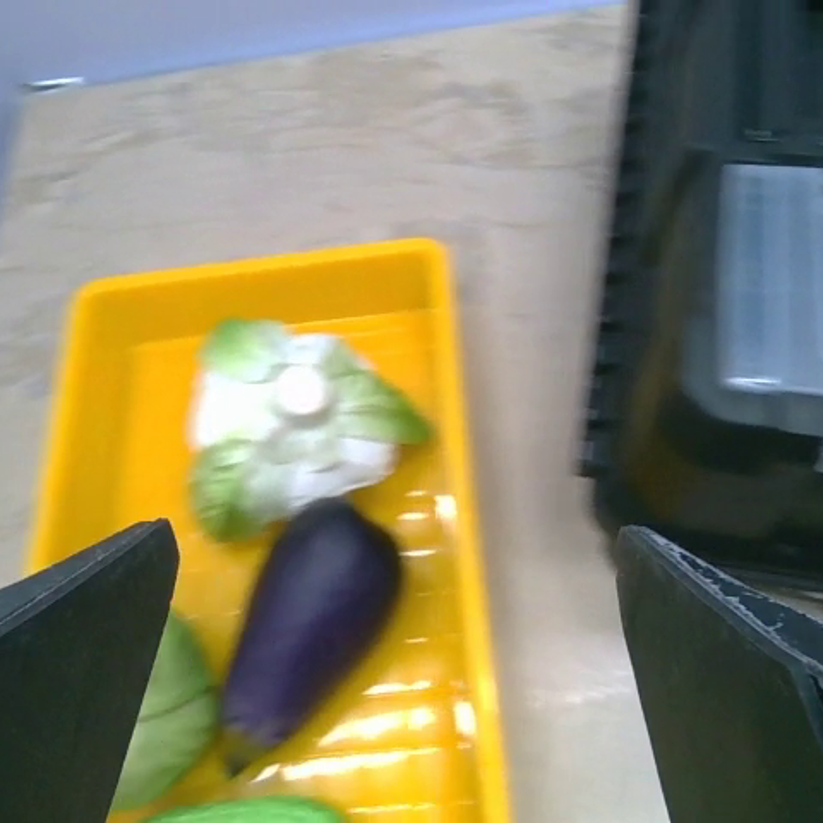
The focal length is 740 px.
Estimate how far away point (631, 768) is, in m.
0.384
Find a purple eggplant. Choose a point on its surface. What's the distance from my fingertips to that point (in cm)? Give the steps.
Where the fingertips would meet: pixel (394, 537), depth: about 14.8 cm
Purple eggplant: pixel (328, 583), depth: about 37.1 cm
Forward = object depth - fingertip depth = 37.1 - 14.8 = 22.3 cm
Right of the fingertips: about -4.4 cm
Down from the fingertips: about 6.0 cm
Straight-line distance = sqrt(forward^2 + right^2 + down^2) = sqrt(22.3^2 + (-4.4)^2 + 6.0^2) = 23.5 cm
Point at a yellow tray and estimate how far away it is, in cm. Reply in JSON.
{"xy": [393, 755], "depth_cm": 39.6}
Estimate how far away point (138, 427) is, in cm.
49.9
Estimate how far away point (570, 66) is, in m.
0.620
